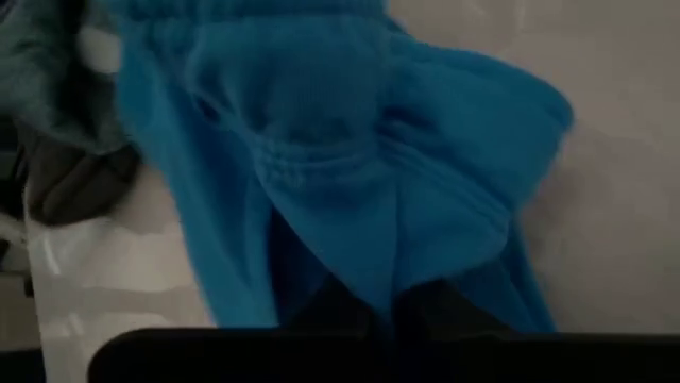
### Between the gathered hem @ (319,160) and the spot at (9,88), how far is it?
28.5 centimetres

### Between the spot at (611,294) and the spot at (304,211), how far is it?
10.4 centimetres

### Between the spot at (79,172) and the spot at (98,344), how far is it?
16.0 centimetres

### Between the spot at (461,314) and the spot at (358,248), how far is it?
3.6 centimetres

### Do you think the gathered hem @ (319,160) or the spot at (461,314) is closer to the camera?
the spot at (461,314)

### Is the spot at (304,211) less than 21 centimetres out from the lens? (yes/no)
yes

